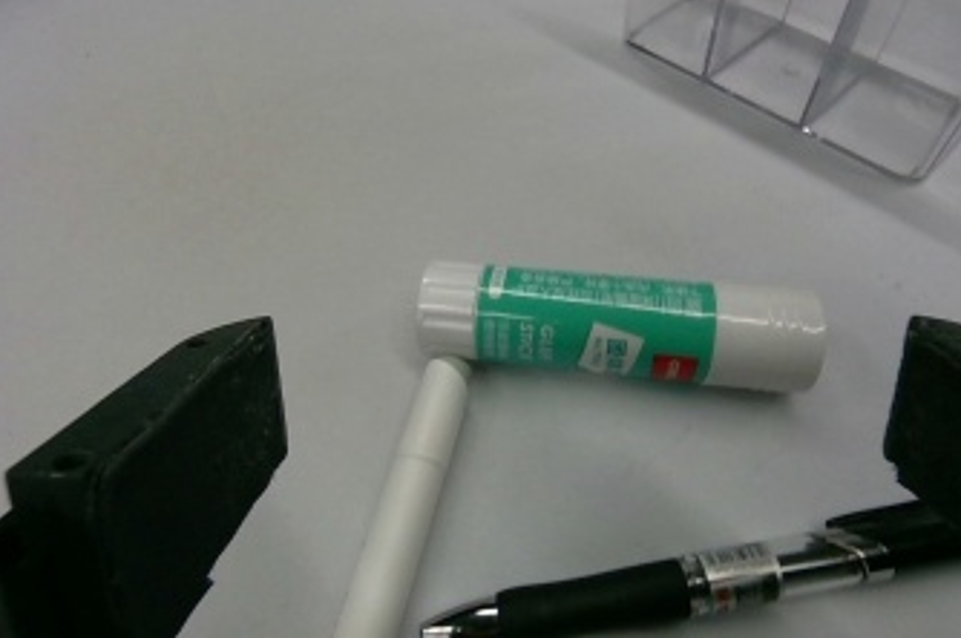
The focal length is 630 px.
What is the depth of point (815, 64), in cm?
21.3
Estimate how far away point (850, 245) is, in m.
0.19
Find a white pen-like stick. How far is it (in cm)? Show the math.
Location: (430, 444)
Endpoints: (383, 493), (432, 509)
Apparent size = √((432 - 383)² + (509 - 493)²) = 52 px
Actual size ≈ 1.1 cm
Depth = focal length · actual size / apparent size = 630 · 1.1 / 52 = 13.3 cm
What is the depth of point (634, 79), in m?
0.24
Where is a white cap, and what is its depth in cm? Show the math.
Location: (453, 277)
Endpoints: (443, 356), (452, 261)
Apparent size = √((452 - 443)² + (356 - 261)²) = 95 px
Actual size ≈ 2.4 cm
Depth = focal length · actual size / apparent size = 630 · 2.4 / 95 = 15.9 cm
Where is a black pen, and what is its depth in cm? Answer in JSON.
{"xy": [884, 541], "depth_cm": 13.1}
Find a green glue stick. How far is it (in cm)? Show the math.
Location: (689, 331)
Endpoints: (417, 308), (824, 343)
Apparent size = √((824 - 417)² + (343 - 308)²) = 409 px
Actual size ≈ 9.7 cm
Depth = focal length · actual size / apparent size = 630 · 9.7 / 409 = 14.9 cm
